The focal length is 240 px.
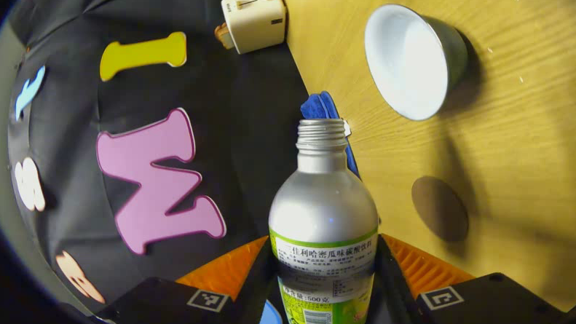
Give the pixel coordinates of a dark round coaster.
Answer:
[439, 208]

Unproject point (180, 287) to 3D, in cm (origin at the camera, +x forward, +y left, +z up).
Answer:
(8.0, 4.9, -6.3)

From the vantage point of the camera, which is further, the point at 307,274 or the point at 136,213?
the point at 136,213

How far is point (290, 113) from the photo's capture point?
0.546 metres

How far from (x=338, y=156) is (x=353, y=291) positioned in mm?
89

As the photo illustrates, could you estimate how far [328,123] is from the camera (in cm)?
11.5

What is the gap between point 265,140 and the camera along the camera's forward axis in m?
0.527

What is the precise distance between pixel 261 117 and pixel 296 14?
0.276 m

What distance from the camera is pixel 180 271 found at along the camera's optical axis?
1.483 ft

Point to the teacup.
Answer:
(415,61)

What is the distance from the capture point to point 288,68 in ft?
1.856

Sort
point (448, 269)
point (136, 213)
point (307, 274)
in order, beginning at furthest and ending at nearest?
point (136, 213) > point (307, 274) > point (448, 269)

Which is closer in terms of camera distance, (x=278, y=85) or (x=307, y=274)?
(x=307, y=274)

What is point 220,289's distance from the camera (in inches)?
3.47

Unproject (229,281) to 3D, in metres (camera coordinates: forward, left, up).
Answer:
(0.096, 0.030, -0.065)

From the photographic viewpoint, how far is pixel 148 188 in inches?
18.58

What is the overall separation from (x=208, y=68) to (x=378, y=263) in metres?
0.606

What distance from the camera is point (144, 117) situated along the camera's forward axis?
49.9cm

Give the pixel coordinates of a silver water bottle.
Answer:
[324, 210]
